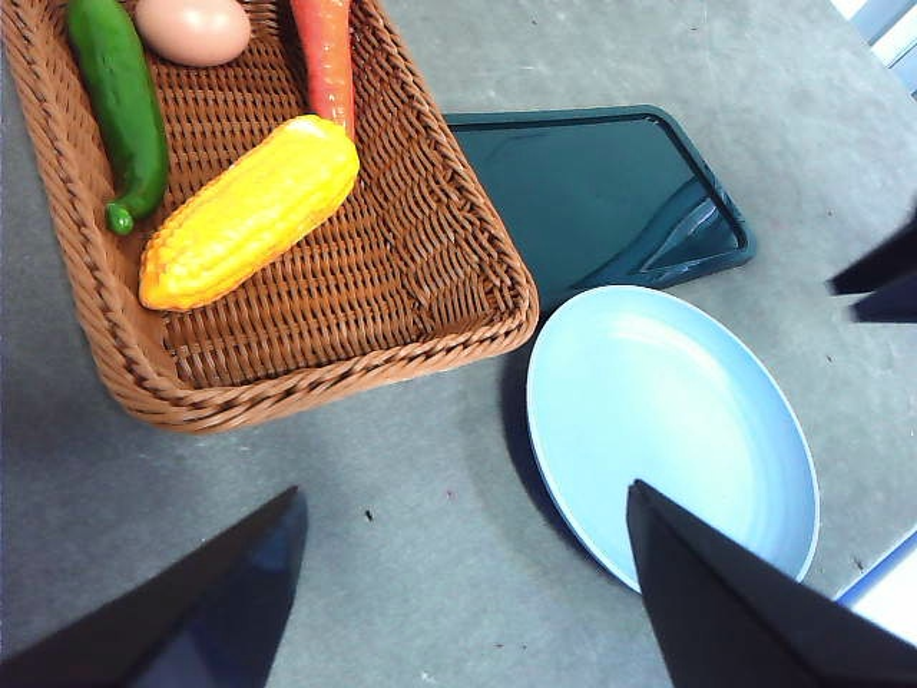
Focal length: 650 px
How far must the arm move sideways so the gripper is aligned with the peach-coloured egg? Answer: left by 150 millimeters
left or right for the green cucumber Answer: left
Looking at the image, how far left or right of the fingertips is the carrot? Answer: left by 82 millimeters
From the wrist cam's point of view, where is the yellow corn relative to the gripper's aim, horizontally and vertically? Answer: left by 100 millimeters, up by 24 millimeters
how far from the brown wicker basket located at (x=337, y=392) are the gripper tips right now Answer: 150 millimeters
how much left or right till im lined up with the plate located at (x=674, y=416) Answer: right by 130 millimeters
Give me the depth of the yellow corn. Answer: 296 millimeters
Is the peach-coloured egg still farther away than 200 millimeters along the line the tool tip is pointing? Return a boolean. Answer: true
